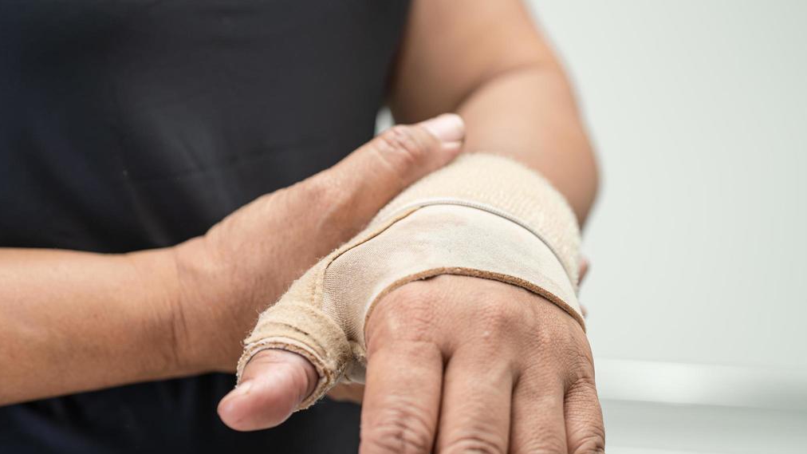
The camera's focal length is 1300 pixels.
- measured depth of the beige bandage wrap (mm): 443
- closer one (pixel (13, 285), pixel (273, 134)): pixel (13, 285)
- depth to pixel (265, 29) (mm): 560
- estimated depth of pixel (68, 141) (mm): 520
